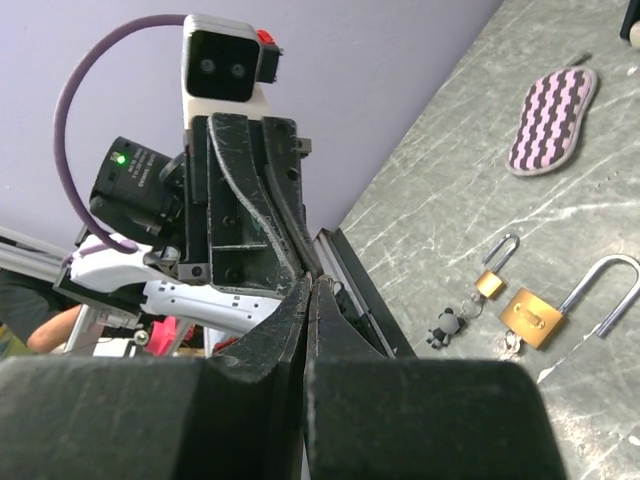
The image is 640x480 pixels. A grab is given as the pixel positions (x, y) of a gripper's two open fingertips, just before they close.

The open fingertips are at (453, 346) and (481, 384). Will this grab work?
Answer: No

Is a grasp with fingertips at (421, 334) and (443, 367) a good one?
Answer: No

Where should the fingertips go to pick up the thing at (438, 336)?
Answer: [[436, 315], [461, 347]]

